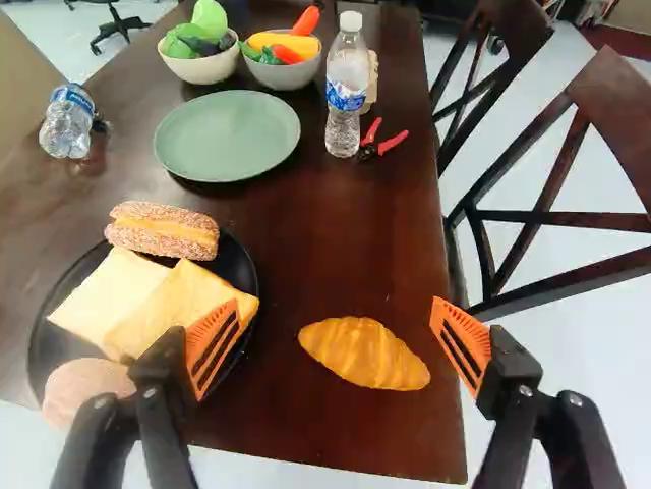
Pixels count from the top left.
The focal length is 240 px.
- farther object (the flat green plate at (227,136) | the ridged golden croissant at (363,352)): The flat green plate
